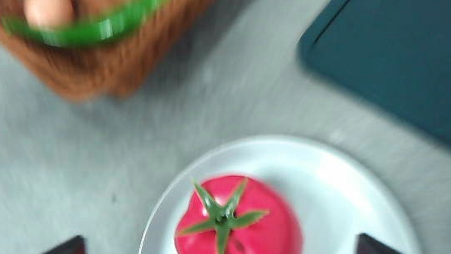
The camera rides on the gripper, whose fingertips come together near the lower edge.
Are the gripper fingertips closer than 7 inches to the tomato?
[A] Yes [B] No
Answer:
[A] Yes
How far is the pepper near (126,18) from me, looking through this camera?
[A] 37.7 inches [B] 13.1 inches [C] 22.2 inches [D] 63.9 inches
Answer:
[B] 13.1 inches
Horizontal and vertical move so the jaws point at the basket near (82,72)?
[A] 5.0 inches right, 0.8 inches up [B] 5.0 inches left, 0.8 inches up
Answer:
[B] 5.0 inches left, 0.8 inches up
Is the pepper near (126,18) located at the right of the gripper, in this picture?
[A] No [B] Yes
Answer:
[A] No
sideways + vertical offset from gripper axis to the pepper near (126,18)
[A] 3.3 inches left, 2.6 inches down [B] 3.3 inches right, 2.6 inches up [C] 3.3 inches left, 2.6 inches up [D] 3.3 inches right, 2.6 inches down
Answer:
[C] 3.3 inches left, 2.6 inches up
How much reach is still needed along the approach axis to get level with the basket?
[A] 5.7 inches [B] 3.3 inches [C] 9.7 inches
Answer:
[C] 9.7 inches
